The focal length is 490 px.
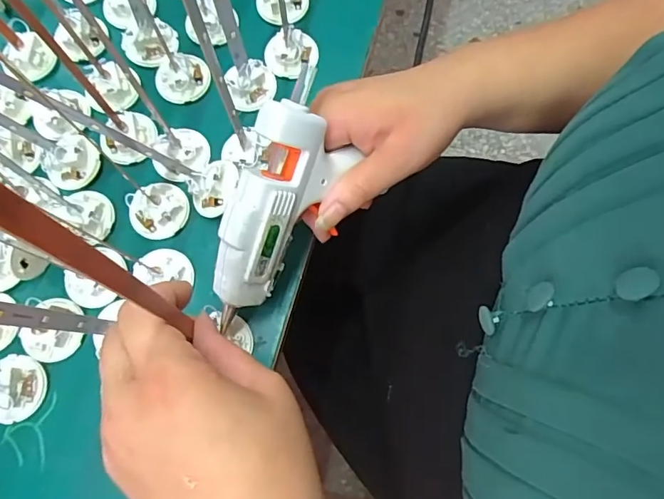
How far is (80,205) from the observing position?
0.31 metres

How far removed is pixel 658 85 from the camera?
0.591 feet

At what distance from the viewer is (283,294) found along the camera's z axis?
31.4cm

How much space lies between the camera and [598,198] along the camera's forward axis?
0.586ft

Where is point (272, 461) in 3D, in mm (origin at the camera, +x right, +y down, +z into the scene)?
(-22, 77, 177)

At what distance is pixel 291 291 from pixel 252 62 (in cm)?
16.0

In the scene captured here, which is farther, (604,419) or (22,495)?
(22,495)

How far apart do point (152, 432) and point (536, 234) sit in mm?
164

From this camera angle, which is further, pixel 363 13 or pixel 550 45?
pixel 363 13

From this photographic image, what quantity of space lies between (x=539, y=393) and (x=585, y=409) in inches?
0.62

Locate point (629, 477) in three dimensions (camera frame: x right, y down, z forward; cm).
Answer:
(8.0, 6.1, 13.0)

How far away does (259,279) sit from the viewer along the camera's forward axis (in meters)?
0.27

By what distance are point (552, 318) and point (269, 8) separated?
11.90 inches

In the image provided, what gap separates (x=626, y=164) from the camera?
0.17m

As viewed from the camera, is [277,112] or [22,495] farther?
[22,495]

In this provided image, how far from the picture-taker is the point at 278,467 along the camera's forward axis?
0.18 metres

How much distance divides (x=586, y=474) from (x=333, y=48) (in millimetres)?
324

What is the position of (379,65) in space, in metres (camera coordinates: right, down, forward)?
(0.116, -0.450, 1.193)

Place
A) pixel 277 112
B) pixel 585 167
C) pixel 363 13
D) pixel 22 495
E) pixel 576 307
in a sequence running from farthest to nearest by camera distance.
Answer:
pixel 363 13 > pixel 22 495 > pixel 277 112 > pixel 585 167 > pixel 576 307

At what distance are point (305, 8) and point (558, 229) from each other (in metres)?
0.27

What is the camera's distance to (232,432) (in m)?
0.17

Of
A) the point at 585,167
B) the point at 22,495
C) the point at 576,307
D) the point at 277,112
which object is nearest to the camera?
the point at 576,307

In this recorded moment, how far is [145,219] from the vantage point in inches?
12.47
